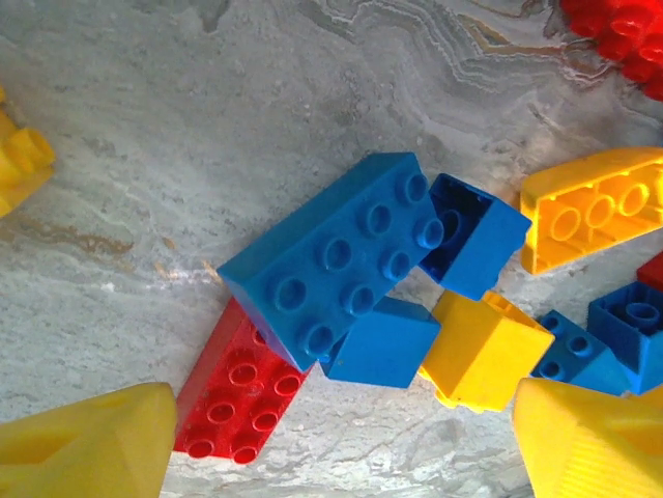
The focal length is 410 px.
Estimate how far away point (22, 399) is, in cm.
13.1
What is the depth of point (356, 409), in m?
0.182
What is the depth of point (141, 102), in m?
0.108
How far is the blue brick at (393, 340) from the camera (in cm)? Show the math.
Actual span ≈ 3.9 cm
Edge pixels: (356, 382), (423, 307)
Span in pixels = √((423 - 356)² + (382 - 307)²) = 101 px
Depth = focal length · actual span / span in pixels = 410 · 3.9 / 101 = 15.8 cm
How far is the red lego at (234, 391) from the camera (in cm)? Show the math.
Actual span ≈ 3.4 cm
Edge pixels: (194, 368), (280, 417)
Span in pixels = √((280 - 194)² + (417 - 368)²) = 99 px
Depth = focal length · actual span / span in pixels = 410 · 3.4 / 99 = 14.1 cm
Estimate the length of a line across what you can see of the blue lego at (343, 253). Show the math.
Actual span ≈ 3.5 cm
Edge pixels: (306, 203), (378, 299)
Span in pixels = √((378 - 306)² + (299 - 203)²) = 120 px
